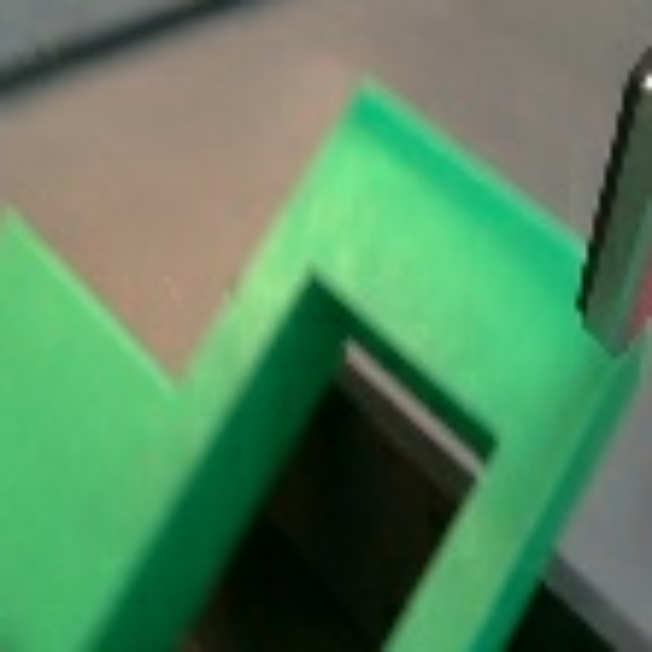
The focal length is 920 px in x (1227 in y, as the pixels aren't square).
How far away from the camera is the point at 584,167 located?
0.37 metres

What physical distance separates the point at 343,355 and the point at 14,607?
7.0 cm

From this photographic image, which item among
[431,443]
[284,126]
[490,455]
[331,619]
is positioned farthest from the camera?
[284,126]

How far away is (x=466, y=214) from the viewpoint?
0.16 meters

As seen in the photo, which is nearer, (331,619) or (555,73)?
(331,619)

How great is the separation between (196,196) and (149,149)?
0.03 meters

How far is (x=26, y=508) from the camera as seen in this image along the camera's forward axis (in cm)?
16.5

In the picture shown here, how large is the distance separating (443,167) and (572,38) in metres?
0.31

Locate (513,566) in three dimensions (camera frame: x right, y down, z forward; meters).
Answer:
(0.029, 0.028, 0.141)

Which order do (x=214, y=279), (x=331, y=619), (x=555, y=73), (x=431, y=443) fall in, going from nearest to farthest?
(x=431, y=443), (x=331, y=619), (x=214, y=279), (x=555, y=73)

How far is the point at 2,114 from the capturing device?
0.31 meters

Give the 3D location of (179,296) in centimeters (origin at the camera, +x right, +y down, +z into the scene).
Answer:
(-4.3, -0.7, 27.2)

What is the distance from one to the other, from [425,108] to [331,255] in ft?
0.72

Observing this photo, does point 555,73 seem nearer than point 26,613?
No

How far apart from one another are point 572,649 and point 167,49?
0.25 m

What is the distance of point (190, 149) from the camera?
319 millimetres

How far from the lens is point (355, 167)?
0.543 ft

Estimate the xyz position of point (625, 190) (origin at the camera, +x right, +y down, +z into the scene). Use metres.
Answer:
(0.036, -0.012, 0.110)

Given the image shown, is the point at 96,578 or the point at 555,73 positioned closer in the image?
the point at 96,578

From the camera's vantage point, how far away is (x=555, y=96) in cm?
39.9

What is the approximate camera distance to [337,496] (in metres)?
0.20

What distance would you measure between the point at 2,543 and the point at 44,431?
1.6cm

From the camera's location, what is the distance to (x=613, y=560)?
24.1 cm
